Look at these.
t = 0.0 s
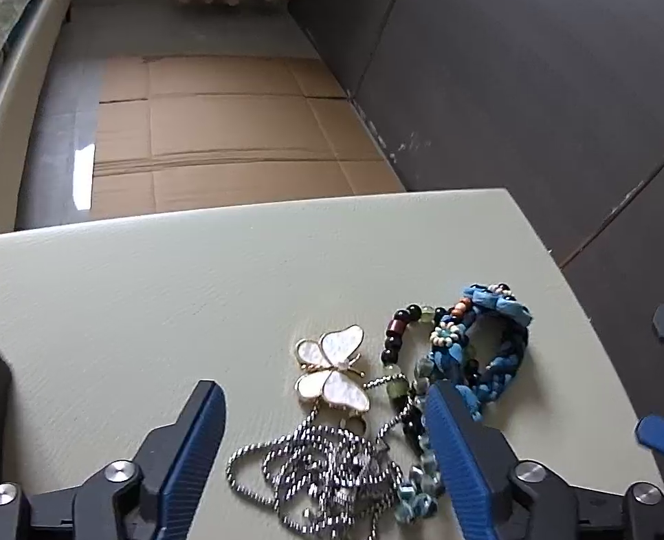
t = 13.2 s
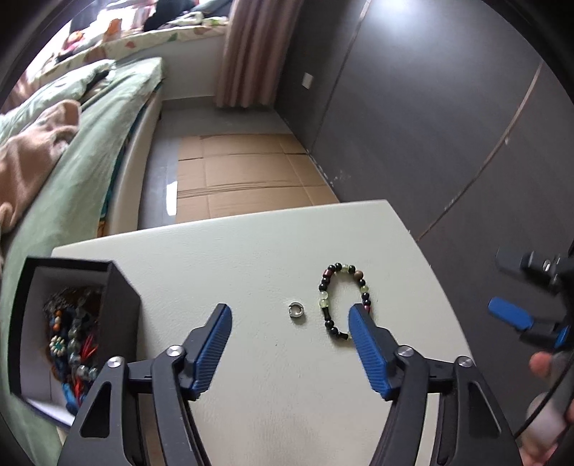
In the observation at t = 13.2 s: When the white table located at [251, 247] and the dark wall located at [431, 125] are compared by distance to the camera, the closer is the white table.
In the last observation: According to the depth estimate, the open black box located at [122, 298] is 0.11 m from the camera.
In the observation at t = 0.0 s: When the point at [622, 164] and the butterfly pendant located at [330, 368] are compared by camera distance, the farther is the point at [622, 164].
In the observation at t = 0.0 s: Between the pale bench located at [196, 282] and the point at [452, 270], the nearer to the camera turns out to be the pale bench located at [196, 282].
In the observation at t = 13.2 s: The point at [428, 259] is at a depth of 0.58 m.
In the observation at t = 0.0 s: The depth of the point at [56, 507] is 0.06 m.
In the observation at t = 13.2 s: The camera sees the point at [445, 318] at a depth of 0.20 m.
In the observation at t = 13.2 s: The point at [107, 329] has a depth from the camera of 0.09 m.
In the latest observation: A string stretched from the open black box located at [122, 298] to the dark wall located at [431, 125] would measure 0.74 m.
